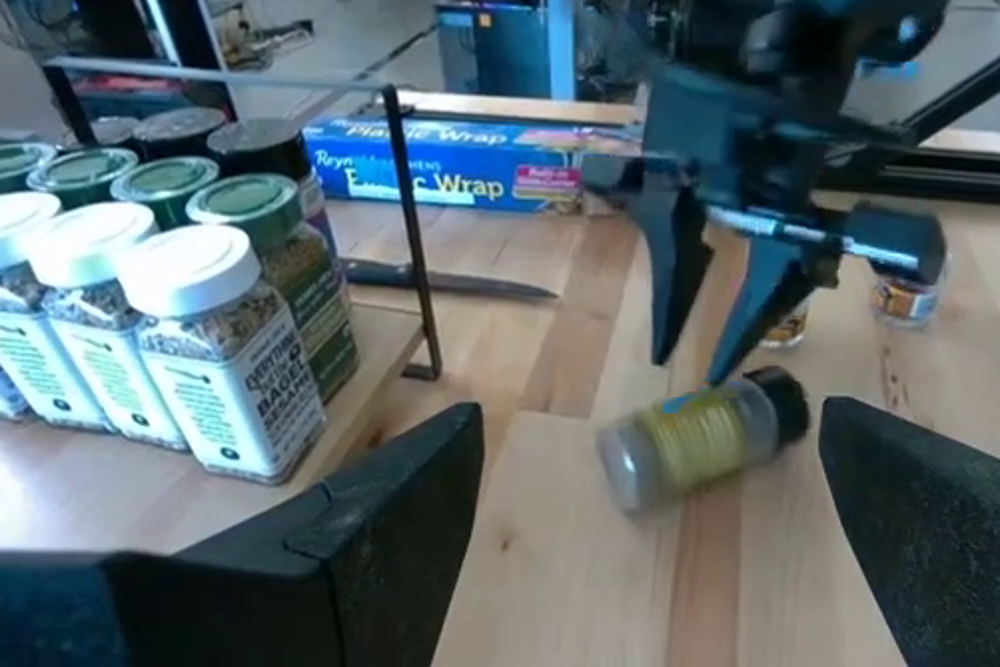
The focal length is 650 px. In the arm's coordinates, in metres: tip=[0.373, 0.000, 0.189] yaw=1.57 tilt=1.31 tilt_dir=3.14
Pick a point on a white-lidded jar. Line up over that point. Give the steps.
White-lidded jar: pixel (78, 242)
Going straight down, the gripper lands: below the picture
Offset right in the picture ≈ -0.205 m
Offset up in the picture ≈ 0.138 m
Picture right, in the arm's axes = (cos(yaw), sin(yaw)) = (cos(1.57), sin(1.57)) = (0.001, 1.000)
Picture up, in the arm's axes = (-sin(yaw), cos(yaw)) = (-1.000, 0.001)
Move = offset right * picture right + offset up * picture up = -0.205 * (0.001, 1.000) + 0.138 * (-1.000, 0.001) = (-0.138, -0.205) m
New position = tip + move = (0.373, 0.000) + (-0.138, -0.205) = (0.235, -0.205) m
Distance to move = sqrt((-0.138)^2 + (-0.205)^2) = 0.247 m
Lined up before moving (within 0.02 m)? 0.247 >= 0.02, so no
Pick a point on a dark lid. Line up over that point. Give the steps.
Dark lid: pixel (771, 378)
Going straight down, the gripper lands: below the picture
Offset right in the picture ≈ 0.085 m
Offset up in the picture ≈ 0.177 m
Picture right, in the arm's axes = (cos(yaw), sin(yaw)) = (cos(1.57), sin(1.57)) = (0.001, 1.000)
Picture up, in the arm's axes = (-sin(yaw), cos(yaw)) = (-1.000, 0.001)
Move = offset right * picture right + offset up * picture up = 0.085 * (0.001, 1.000) + 0.177 * (-1.000, 0.001) = (-0.177, 0.085) m
New position = tip + move = (0.373, 0.000) + (-0.177, 0.085) = (0.196, 0.085) m
Distance to move = sqrt((-0.177)^2 + 0.085^2) = 0.196 m
Lined up before moving (within 0.02 m)? 0.196 >= 0.02, so no
